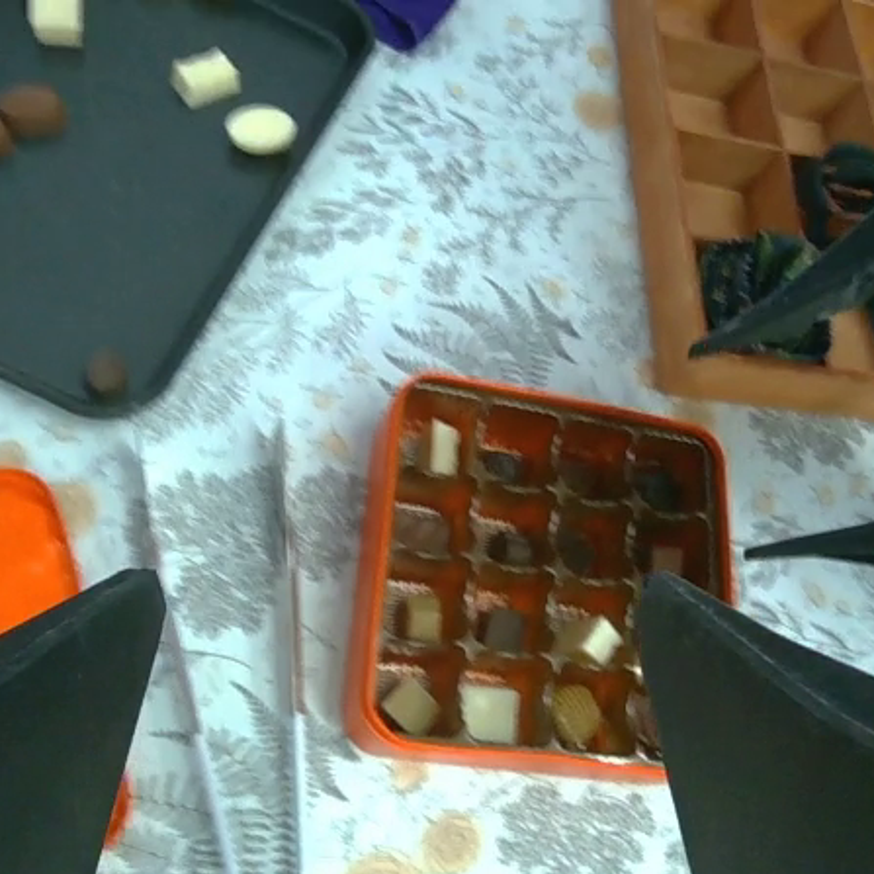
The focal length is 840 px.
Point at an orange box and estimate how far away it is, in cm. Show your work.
Position in the image: (581, 497)
Opposite edges: (524, 768), (566, 399)
Span in pixels = sqrt((566 - 524)^2 + (768 - 399)^2) = 371 px
Actual span ≈ 19.0 cm
Distance = focal length * actual span / span in pixels = 840 * 19.0 / 371 = 43.0 cm
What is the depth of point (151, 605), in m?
0.149
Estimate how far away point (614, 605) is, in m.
0.432
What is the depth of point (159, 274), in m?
0.471
